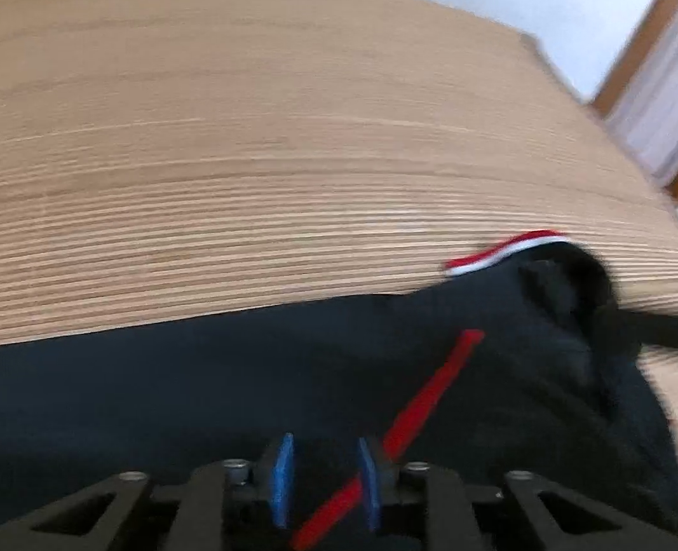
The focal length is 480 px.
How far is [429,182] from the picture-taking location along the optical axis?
1.213ft

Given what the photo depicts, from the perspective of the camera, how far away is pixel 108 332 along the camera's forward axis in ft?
0.685

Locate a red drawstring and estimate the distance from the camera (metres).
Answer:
[427, 406], 0.224 metres

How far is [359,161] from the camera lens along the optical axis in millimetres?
362

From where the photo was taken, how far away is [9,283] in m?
0.218

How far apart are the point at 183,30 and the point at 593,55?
93.1 cm

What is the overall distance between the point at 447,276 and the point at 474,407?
0.101 metres

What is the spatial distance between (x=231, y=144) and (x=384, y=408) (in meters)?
0.223

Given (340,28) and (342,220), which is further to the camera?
(340,28)

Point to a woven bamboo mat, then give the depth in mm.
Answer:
(204, 133), 337 mm

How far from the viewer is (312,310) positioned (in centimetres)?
24.7

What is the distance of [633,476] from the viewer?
214 mm

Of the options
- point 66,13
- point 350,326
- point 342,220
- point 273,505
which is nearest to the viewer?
point 273,505

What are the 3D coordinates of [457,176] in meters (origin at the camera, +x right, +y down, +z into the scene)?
(0.099, -0.084, 0.387)

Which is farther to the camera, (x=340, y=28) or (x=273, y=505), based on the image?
(x=340, y=28)

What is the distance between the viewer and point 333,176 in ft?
1.117

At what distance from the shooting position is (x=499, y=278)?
293 mm

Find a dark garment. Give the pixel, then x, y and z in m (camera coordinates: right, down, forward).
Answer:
[204,400], at (-0.059, 0.054, 0.200)

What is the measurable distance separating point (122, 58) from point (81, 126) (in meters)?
0.117

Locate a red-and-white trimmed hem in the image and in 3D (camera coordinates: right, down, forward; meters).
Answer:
(504, 250), at (0.115, -0.019, 0.318)

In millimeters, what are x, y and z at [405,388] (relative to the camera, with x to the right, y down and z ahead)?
(33, 55, 228)
